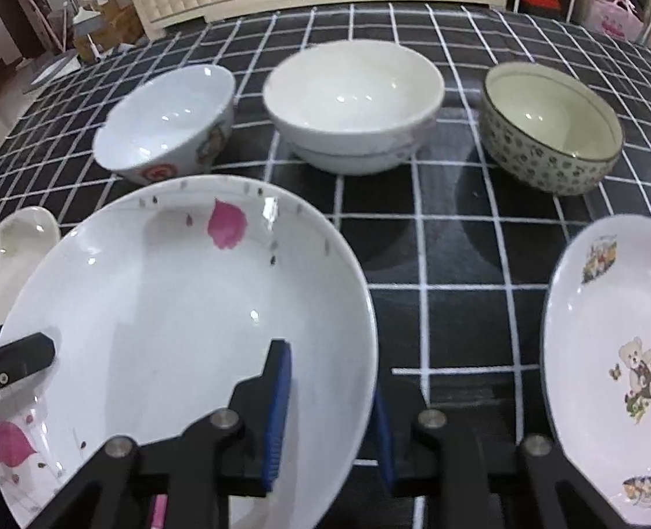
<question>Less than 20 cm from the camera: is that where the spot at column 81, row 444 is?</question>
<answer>Yes.</answer>
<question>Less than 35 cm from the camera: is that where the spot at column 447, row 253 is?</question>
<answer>Yes.</answer>
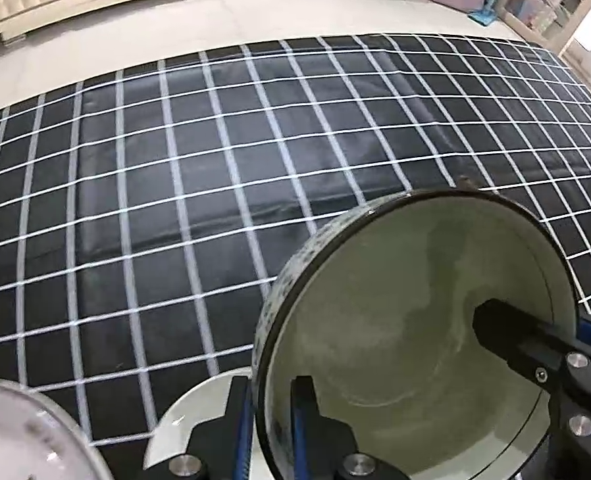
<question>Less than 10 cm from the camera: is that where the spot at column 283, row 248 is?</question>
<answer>No.</answer>
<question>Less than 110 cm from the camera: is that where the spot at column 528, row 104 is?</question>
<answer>Yes.</answer>
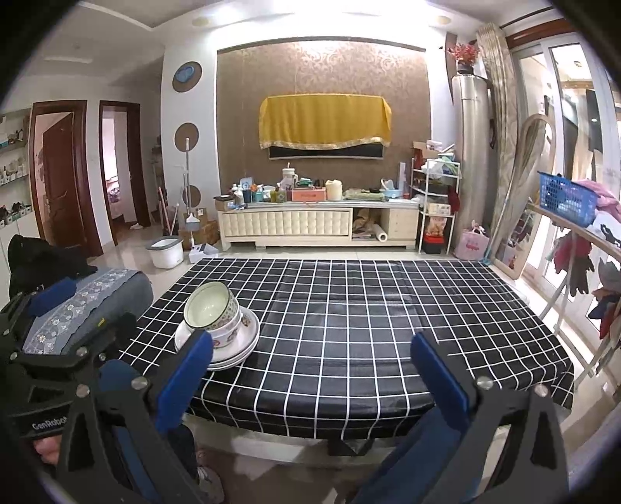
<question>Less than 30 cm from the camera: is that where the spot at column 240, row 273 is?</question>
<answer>No.</answer>
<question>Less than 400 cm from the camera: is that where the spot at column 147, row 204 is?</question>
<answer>Yes.</answer>
